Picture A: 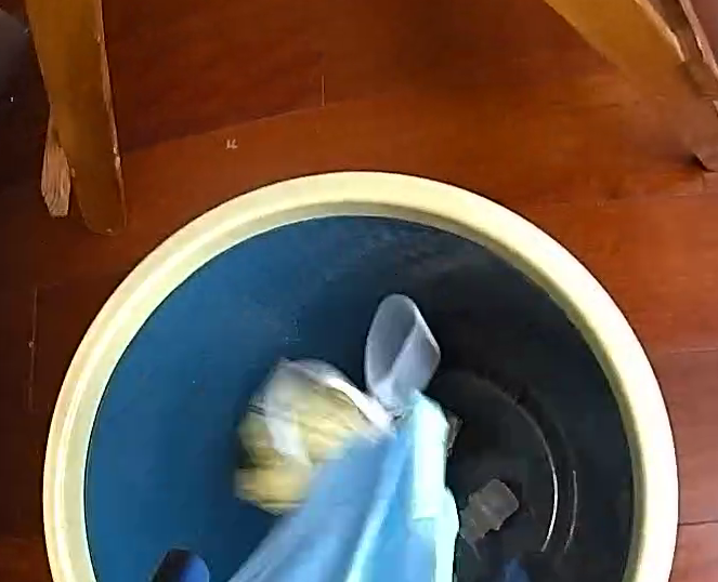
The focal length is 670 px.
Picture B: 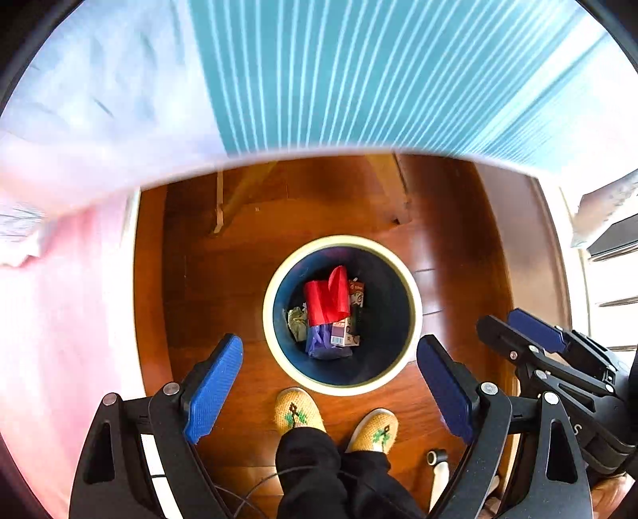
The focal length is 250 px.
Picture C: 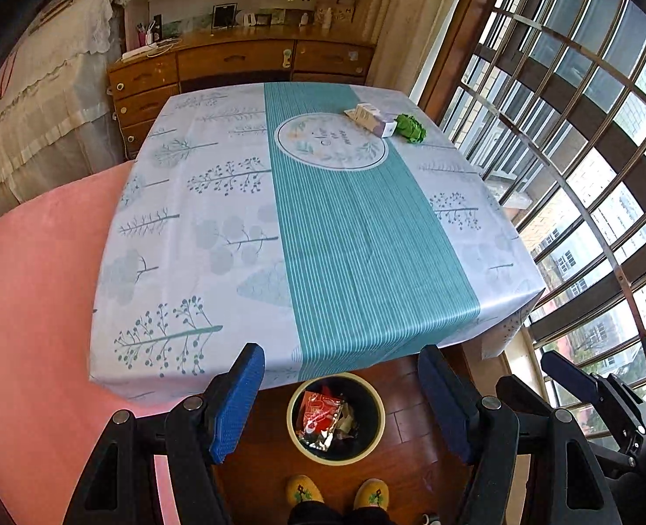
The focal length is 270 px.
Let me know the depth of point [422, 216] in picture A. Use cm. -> That's 24.9 centimetres.
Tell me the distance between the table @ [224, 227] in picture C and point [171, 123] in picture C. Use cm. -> Approximately 36.2 centimetres.
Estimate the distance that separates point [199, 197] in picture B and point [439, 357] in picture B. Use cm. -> Approximately 70.2 centimetres.
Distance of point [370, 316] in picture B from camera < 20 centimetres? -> No.
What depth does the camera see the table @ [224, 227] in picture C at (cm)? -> Looks like 32.1 centimetres.
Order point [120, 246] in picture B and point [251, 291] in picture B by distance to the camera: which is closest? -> Point [120, 246] in picture B, it seems.
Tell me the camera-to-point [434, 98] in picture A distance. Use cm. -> That's 54.8 centimetres.
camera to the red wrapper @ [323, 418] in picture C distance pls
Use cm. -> Depth: 63.6 centimetres.
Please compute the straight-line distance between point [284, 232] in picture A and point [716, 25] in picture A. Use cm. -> My estimate is 49.0 centimetres.
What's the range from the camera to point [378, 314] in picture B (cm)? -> About 45.9 centimetres from the camera.
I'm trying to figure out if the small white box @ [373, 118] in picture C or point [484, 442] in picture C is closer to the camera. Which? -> It's point [484, 442] in picture C.
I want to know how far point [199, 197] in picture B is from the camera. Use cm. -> It's roughly 60.6 centimetres from the lens.
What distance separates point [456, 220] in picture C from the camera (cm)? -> About 38.6 centimetres.
